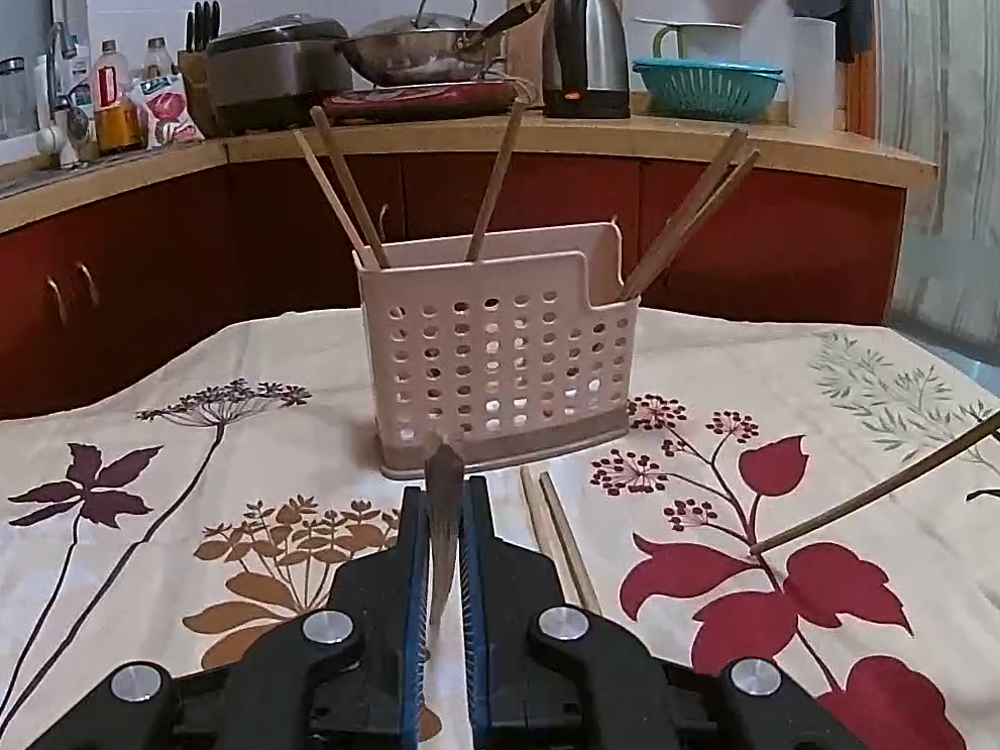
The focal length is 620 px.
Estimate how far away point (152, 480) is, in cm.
41.5
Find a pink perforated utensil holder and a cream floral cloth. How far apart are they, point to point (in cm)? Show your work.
Pink perforated utensil holder: pixel (506, 357), depth ≈ 38.9 cm
Cream floral cloth: pixel (170, 521), depth ≈ 37.2 cm
Gap in the image plane ≈ 24.6 cm
Depth gap = 38.9 - 37.2 = 1.7 cm
Straight-line distance = sqrt(gap in the image plane^2 + depth gap^2) = sqrt(24.6^2 + 1.7^2) = 24.7 cm
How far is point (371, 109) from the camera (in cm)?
101.1
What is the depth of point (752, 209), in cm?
73.2
